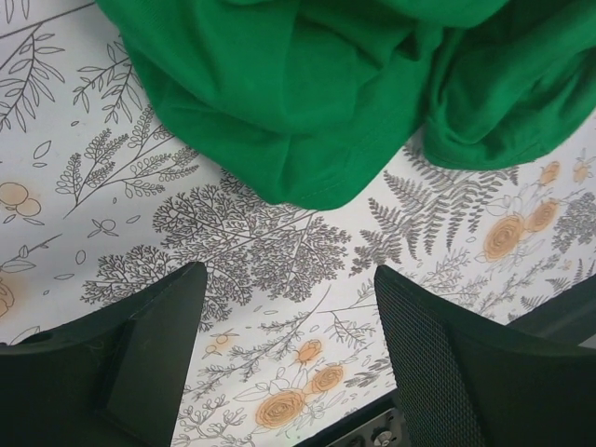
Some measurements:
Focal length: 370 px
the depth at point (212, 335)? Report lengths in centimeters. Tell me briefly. I'd estimate 21.5cm.
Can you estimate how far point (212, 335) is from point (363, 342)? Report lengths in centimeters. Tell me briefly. Straight line: 11.8cm.
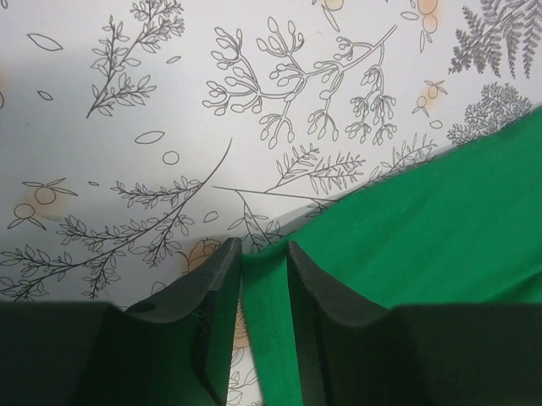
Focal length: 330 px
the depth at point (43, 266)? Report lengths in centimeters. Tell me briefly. I'd estimate 12.6cm.
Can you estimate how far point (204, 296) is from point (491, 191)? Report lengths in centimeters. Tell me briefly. Straight line: 20.4cm.
